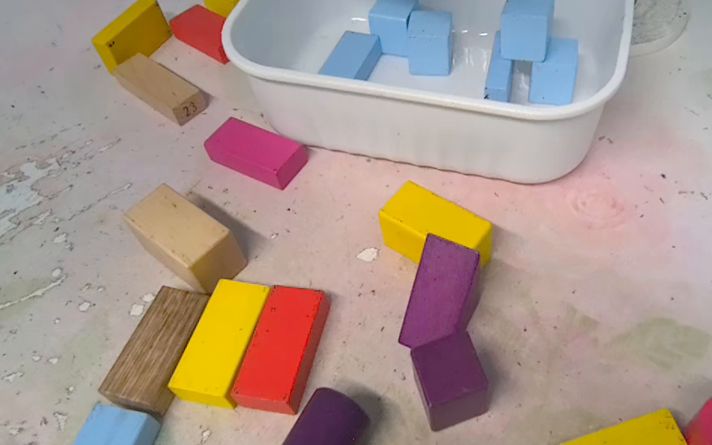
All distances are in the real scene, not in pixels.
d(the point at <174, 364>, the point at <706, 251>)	29 cm.
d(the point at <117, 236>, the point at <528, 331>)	25 cm.
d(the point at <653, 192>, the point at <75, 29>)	48 cm.
